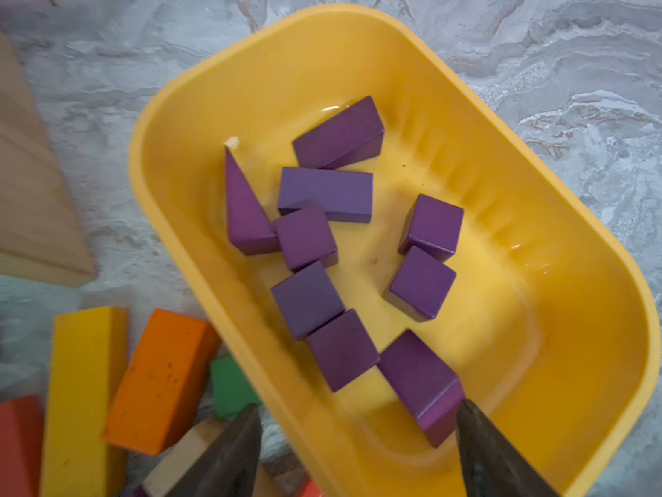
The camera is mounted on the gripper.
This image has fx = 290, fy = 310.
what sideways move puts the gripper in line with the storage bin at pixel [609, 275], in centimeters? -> right: 12.2cm
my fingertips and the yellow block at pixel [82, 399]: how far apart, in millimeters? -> 155mm
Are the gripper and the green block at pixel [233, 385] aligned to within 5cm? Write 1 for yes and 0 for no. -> 0
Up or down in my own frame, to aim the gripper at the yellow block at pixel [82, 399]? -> down
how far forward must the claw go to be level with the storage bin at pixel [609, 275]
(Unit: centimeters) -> 5.8cm
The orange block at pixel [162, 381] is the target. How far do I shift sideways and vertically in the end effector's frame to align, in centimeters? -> left: 9.7cm, down: 2.9cm
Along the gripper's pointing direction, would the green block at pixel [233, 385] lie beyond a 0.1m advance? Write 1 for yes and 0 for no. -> 0
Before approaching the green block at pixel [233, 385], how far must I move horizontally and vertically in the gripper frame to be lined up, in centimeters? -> left: 6.9cm, down: 4.2cm
